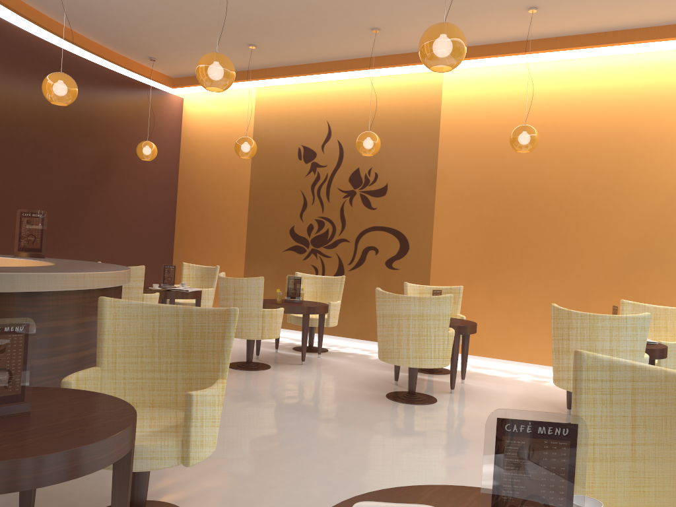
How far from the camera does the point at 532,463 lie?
3.93ft

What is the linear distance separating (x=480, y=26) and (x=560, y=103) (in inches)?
57.0

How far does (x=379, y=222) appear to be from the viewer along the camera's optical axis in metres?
8.29

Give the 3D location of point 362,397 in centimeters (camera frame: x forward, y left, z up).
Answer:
(541, -23, -133)

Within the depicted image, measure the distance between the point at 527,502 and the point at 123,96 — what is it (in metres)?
8.98

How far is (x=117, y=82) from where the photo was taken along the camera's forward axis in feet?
28.7

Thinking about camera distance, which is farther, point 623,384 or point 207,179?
point 207,179

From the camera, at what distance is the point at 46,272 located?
3186 millimetres

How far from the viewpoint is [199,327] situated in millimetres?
3003

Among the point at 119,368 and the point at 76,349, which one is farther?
the point at 76,349

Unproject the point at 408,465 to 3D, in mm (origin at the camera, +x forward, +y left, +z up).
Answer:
(3702, -449, -1342)

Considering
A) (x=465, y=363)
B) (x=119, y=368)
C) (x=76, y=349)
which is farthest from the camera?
(x=465, y=363)

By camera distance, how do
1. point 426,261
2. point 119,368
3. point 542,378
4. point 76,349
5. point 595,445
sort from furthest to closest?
point 426,261
point 542,378
point 76,349
point 119,368
point 595,445

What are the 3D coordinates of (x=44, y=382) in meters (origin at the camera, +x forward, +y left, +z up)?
(3.27, 1.64, -0.72)

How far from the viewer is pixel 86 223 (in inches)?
330

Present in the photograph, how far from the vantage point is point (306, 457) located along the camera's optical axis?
373 centimetres

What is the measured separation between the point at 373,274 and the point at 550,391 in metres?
2.98

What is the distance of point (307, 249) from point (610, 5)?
16.3 ft

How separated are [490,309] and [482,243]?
85 cm

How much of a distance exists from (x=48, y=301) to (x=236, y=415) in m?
1.82

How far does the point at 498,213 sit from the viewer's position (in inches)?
296

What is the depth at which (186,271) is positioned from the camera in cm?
899
